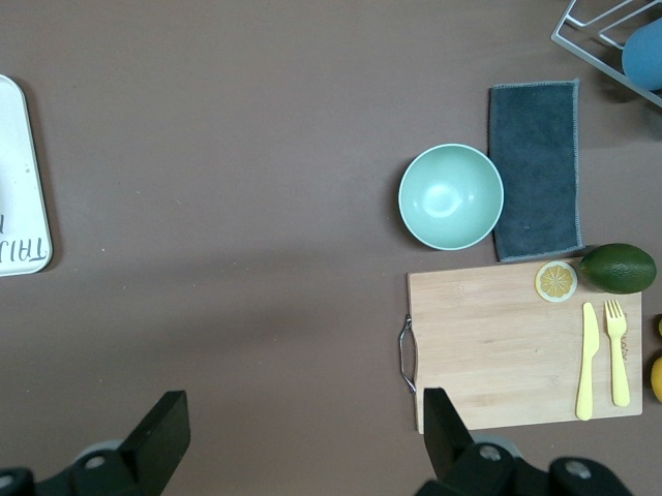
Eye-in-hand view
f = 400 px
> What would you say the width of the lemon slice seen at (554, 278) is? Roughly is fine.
The lemon slice seen at (554, 278) is approximately 0.06 m in width.
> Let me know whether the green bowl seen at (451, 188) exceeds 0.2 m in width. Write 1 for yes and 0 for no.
0
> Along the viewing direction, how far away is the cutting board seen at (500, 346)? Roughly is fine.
The photo places the cutting board seen at (500, 346) at a depth of 0.56 m.
